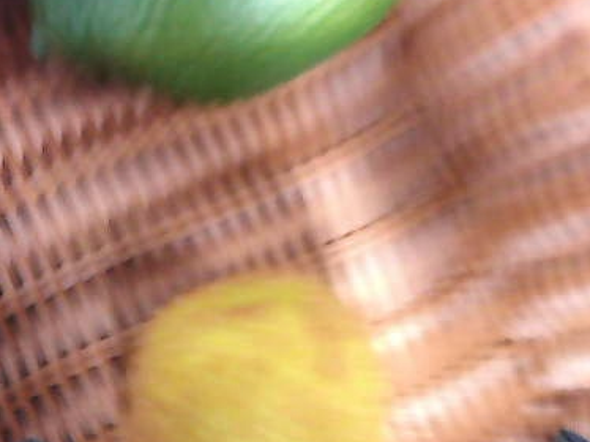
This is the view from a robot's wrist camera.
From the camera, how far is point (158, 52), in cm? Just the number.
14.6
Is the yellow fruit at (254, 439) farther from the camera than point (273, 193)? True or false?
false
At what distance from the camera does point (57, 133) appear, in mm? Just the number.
182
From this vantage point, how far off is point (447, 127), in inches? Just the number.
7.2
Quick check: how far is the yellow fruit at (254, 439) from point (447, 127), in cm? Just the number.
9.3
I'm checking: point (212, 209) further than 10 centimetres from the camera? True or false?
true
